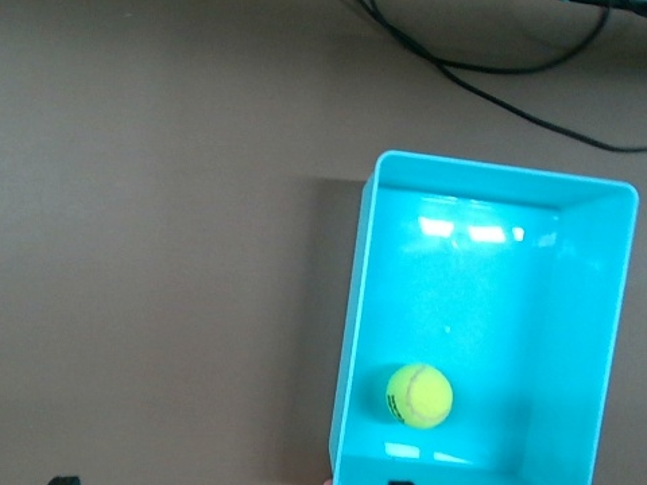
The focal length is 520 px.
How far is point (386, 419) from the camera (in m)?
0.575
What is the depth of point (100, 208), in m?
0.552
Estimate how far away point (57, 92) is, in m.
0.542
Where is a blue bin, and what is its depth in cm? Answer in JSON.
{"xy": [499, 170], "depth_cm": 46.4}
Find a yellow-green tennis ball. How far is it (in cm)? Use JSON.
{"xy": [421, 395], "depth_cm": 50.9}
